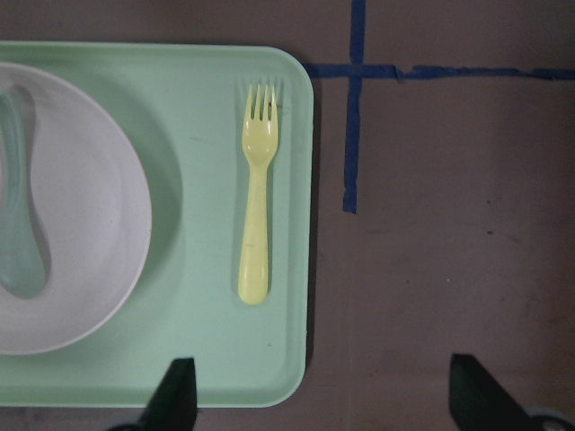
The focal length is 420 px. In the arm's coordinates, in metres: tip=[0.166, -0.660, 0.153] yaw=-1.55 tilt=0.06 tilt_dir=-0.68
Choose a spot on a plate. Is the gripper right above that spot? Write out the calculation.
Plate: at (91, 206)
Spot straight below the gripper: (299, 282)
Error right in the image ≈ -0.149 m
Error up in the image ≈ 0.060 m
Image right, in the arm's axes = (cos(yaw), sin(yaw)) = (cos(-1.55), sin(-1.55)) = (0.021, -1.000)
Image up, in the arm's axes = (-sin(yaw), cos(yaw)) = (1.000, 0.021)
Move = error right × image right + error up × image up = -0.149 × (0.021, -1.000) + 0.060 × (1.000, 0.021) = (0.057, 0.150) m
Goal = tip + move = (0.166, -0.660) + (0.057, 0.150) = (0.223, -0.510) m
Distance to move = √(0.057² + 0.150²) = 0.160 m
Lined up (within 0.02 m)? 0.160 ≥ 0.02, so no
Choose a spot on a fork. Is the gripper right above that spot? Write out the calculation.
Fork: at (260, 118)
Spot straight below the gripper: (299, 282)
Error right in the image ≈ -0.025 m
Error up in the image ≈ 0.121 m
Image right, in the arm's axes = (cos(yaw), sin(yaw)) = (cos(-1.55), sin(-1.55)) = (0.021, -1.000)
Image up, in the arm's axes = (-sin(yaw), cos(yaw)) = (1.000, 0.021)
Move = error right × image right + error up × image up = -0.025 × (0.021, -1.000) + 0.121 × (1.000, 0.021) = (0.120, 0.028) m
Goal = tip + move = (0.166, -0.660) + (0.120, 0.028) = (0.286, -0.632) m
Distance to move = √(0.120² + 0.028²) = 0.123 m
Lined up (within 0.02 m)? 0.123 ≥ 0.02, so no
